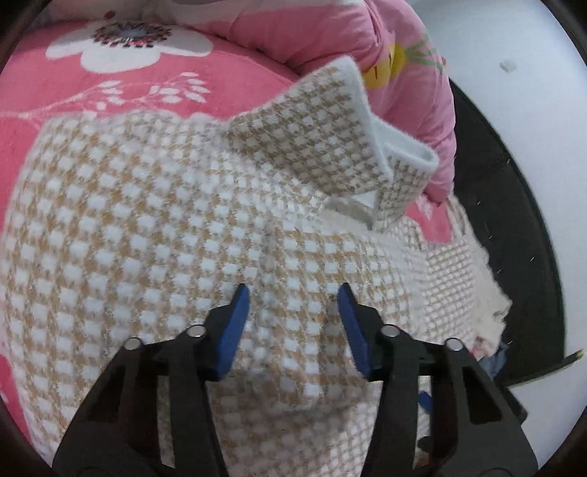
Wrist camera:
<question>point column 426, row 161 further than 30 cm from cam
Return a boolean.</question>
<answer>false</answer>
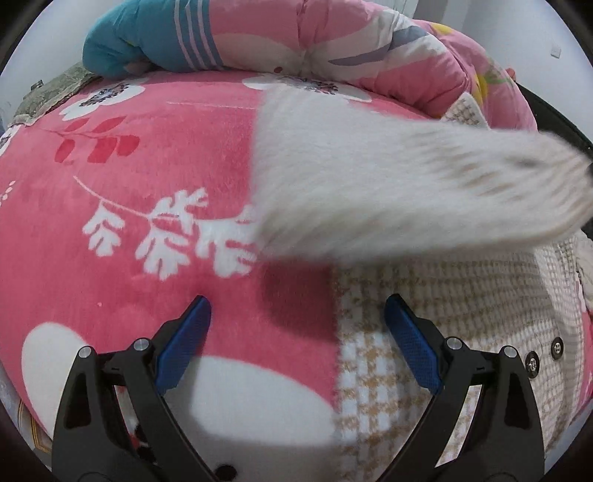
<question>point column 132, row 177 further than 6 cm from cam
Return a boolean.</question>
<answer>true</answer>
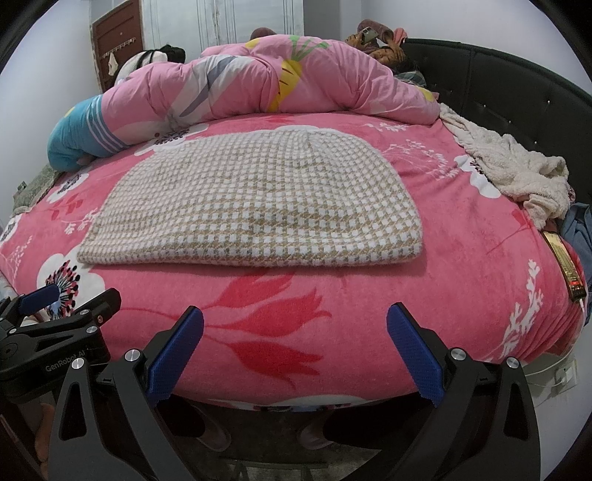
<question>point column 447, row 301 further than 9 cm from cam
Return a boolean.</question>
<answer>true</answer>
